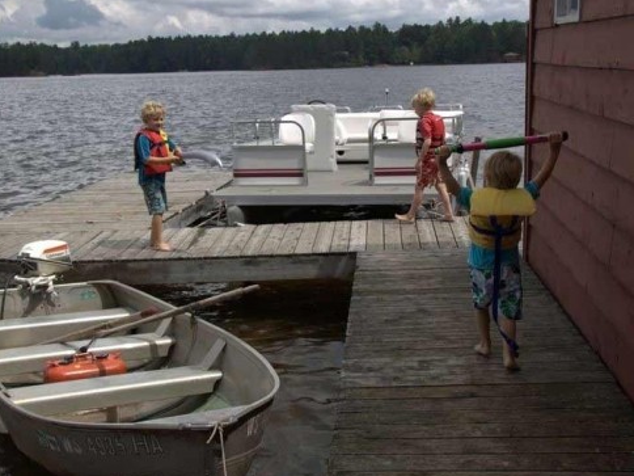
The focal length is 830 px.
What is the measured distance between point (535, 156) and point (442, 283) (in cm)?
132

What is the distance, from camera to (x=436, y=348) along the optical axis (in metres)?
5.35

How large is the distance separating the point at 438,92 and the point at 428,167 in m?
46.8

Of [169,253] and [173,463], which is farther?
[169,253]

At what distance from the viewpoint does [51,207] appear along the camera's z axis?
1282 centimetres

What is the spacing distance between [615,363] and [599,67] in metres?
1.69

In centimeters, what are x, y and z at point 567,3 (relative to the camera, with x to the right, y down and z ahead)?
(172, -161, 570)

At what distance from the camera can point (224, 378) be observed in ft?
18.2

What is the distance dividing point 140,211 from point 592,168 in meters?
8.67

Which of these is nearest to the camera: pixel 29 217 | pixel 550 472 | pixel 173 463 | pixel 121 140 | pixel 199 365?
pixel 550 472

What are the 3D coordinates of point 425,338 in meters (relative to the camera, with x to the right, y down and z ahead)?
(0.72, 0.67, 5.56)

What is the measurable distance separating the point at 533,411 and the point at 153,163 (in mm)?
5002

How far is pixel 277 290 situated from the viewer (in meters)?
10.2

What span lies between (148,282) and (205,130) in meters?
28.0

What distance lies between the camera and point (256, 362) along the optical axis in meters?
5.16

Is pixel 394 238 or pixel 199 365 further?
pixel 394 238

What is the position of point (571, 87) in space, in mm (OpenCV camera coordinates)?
(1687, -997, 5499)

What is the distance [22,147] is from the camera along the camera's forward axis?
104 feet

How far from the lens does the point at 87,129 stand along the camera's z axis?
4006cm

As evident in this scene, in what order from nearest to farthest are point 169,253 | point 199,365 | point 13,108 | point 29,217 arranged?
point 199,365, point 169,253, point 29,217, point 13,108

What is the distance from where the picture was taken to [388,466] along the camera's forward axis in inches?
151

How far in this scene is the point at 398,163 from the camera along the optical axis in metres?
11.1

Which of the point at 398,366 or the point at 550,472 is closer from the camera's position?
the point at 550,472
